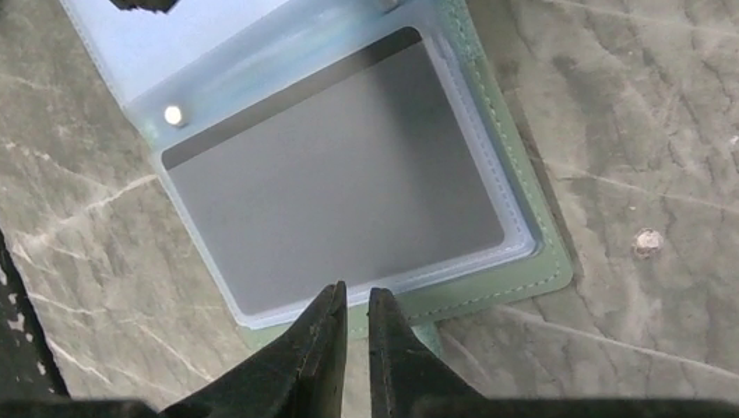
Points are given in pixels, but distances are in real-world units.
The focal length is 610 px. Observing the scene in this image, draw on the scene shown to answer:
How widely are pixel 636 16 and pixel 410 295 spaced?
86 mm

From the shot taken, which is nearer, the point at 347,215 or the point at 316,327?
the point at 316,327

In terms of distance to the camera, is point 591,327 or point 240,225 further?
point 240,225

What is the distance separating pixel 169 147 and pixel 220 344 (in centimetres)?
7.1

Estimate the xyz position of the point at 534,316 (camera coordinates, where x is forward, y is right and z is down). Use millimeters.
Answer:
(155, 43, 28)

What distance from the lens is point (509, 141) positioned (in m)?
0.139

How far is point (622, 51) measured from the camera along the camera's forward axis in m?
0.128

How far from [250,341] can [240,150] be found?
0.219 feet

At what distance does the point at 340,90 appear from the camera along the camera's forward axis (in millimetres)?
147

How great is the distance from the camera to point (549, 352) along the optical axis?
15.7cm

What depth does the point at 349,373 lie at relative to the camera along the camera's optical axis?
18.5 cm

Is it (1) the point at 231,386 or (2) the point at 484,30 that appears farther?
(2) the point at 484,30

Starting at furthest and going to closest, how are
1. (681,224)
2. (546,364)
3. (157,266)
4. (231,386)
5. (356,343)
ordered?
1. (157,266)
2. (356,343)
3. (546,364)
4. (681,224)
5. (231,386)

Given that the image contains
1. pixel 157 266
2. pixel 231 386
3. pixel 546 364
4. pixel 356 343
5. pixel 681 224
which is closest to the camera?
pixel 231 386

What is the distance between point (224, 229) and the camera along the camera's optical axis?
0.174 m

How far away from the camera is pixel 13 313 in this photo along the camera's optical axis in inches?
9.65

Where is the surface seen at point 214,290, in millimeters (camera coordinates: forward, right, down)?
(197, -50, 26)

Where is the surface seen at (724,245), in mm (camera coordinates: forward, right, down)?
(132, 78, 8)

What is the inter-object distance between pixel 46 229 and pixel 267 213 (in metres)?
0.104

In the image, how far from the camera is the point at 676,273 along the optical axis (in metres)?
0.138

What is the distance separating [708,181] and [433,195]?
0.199 ft

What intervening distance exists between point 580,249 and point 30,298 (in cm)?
20.8

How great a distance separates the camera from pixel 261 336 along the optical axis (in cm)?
18.9
